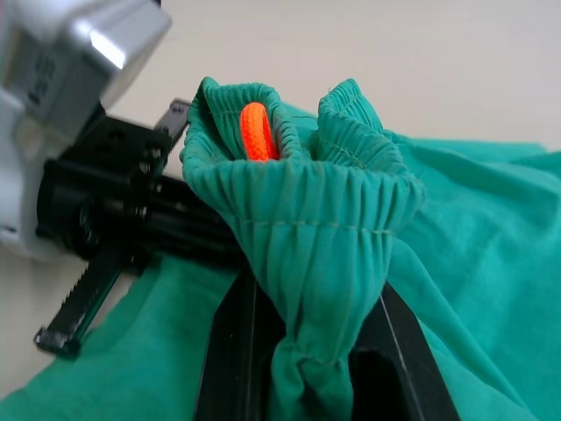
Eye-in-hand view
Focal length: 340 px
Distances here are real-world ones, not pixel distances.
Q1. Give me the direct distance from the spot at (454, 285) to the spot at (314, 200).
A1. 9.0 centimetres

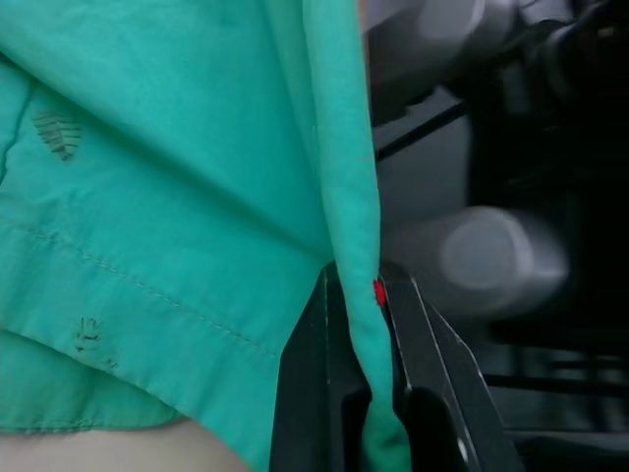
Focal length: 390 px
Q2. Give me the direct distance from the spot at (472, 266) to the spot at (102, 322).
A2. 26.8 centimetres

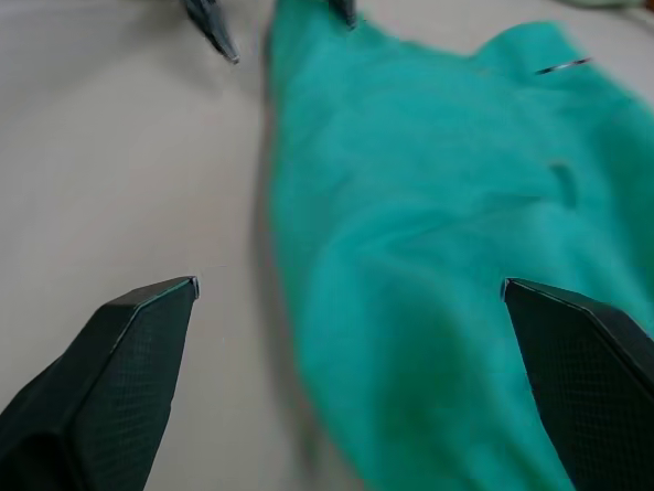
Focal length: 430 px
Q3. Give me the direct distance from the spot at (566, 157) to the spot at (566, 89).
A3. 8.7 centimetres

